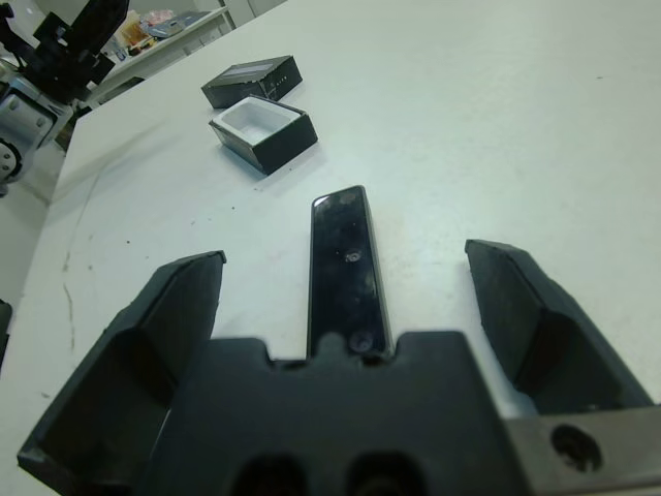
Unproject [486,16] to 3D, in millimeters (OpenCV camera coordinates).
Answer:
(130, -223, 269)

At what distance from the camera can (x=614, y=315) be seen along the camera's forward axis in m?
0.094

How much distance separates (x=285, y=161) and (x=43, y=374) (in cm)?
19.2

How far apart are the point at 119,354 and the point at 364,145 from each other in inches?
7.13

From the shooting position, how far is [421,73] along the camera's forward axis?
241 millimetres

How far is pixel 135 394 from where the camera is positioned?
0.074 metres

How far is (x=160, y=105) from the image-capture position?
1.576ft

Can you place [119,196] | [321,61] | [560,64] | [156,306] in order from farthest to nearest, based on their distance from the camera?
1. [321,61]
2. [119,196]
3. [560,64]
4. [156,306]

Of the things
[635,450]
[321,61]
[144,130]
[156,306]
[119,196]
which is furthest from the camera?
[144,130]

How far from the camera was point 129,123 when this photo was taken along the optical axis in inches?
18.84

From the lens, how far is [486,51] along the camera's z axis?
22.8 cm

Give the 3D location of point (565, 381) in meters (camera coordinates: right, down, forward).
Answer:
(0.053, 0.027, 0.071)

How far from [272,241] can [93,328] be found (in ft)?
0.377

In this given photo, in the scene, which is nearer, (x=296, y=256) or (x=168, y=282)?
(x=168, y=282)

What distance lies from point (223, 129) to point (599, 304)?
265mm

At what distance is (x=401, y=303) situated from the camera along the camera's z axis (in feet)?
0.400

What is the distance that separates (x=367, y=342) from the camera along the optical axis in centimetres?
9.8

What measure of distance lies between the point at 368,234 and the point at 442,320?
0.148 ft

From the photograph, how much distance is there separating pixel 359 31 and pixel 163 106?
1.025 ft

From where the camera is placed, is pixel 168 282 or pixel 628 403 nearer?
pixel 628 403

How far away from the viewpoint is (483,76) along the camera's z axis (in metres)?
0.206

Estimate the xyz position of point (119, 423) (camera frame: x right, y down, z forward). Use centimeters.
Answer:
(-5.0, 3.5, 6.8)
